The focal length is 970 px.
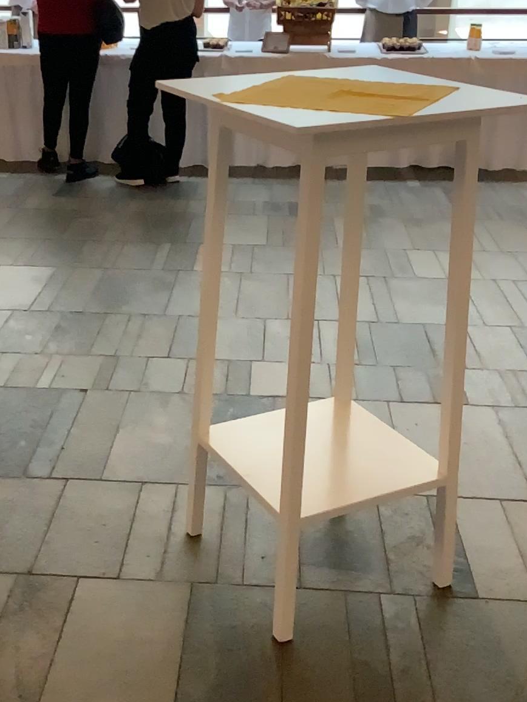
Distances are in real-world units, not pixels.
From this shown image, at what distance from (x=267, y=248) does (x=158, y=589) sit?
2.65 metres

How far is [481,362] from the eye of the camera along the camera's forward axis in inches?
144

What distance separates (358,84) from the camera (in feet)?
6.84

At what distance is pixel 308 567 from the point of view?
2.48 metres

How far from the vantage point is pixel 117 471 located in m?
2.86

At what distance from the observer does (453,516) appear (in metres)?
2.65

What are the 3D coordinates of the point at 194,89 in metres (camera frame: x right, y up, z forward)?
(-0.15, 0.57, 2.10)

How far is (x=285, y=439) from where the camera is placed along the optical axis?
2.05 m

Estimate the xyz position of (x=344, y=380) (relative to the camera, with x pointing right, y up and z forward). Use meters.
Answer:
(0.20, -0.07, 2.47)

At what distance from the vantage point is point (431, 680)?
2.13 metres

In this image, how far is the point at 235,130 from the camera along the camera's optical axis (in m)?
1.95

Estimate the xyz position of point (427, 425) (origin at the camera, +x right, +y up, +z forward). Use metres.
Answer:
(0.56, -0.26, 3.37)

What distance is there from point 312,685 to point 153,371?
65.3 inches

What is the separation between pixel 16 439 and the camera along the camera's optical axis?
303 centimetres

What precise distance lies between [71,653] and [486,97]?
150 cm
